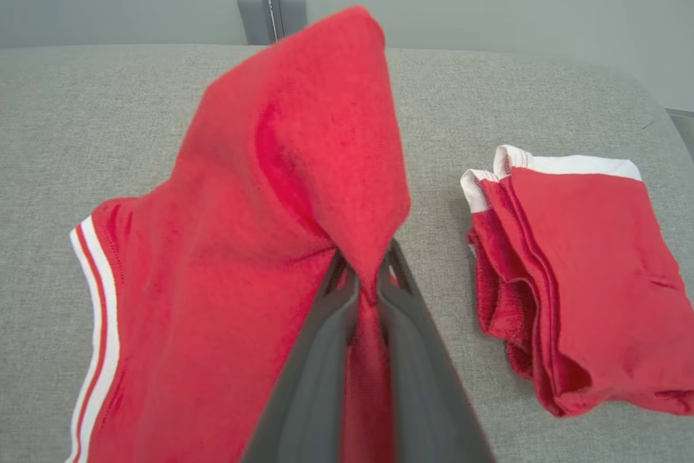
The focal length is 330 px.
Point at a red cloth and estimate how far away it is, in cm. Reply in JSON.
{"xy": [206, 252], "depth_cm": 11.8}
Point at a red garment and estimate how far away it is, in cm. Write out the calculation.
Location: (585, 304)
Edge pixels: (513, 147), (628, 401)
Apparent size = sqrt((628 - 513)**2 + (401 - 147)**2) = 279 px
Physical size ~ 15.2 cm
Depth = focal length * physical size / apparent size = 330 * 15.2 / 279 = 18.0 cm
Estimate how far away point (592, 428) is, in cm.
21.0
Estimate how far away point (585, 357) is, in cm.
16.4
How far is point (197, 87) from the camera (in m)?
0.281
